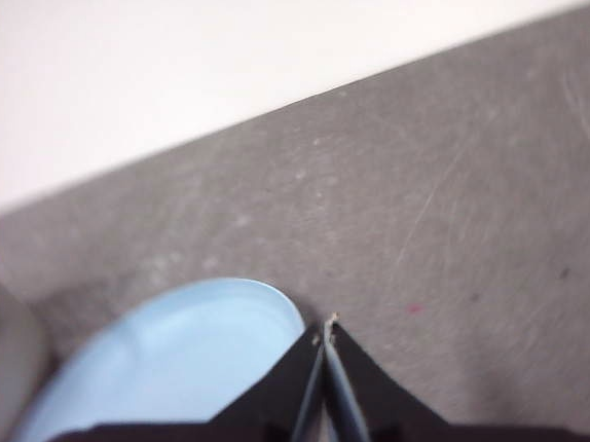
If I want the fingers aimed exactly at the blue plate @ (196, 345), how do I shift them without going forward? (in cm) 9.4 to the left, 12.1 down
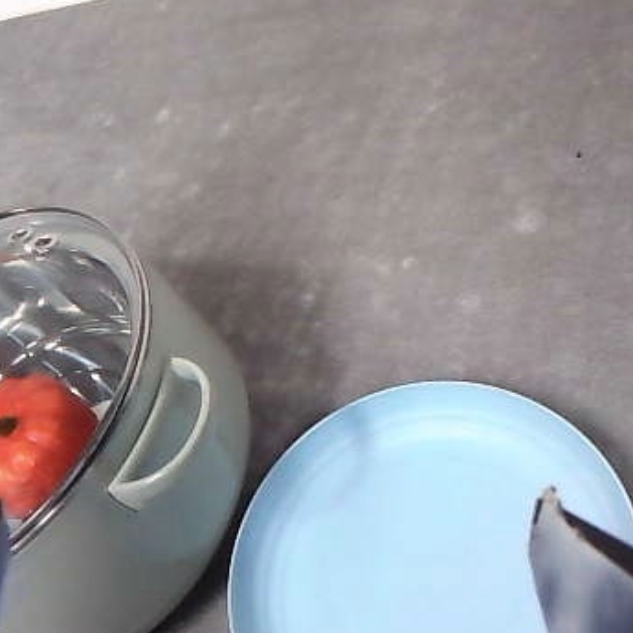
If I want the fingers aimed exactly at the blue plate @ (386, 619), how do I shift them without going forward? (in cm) 5.7 to the right, 19.3 down
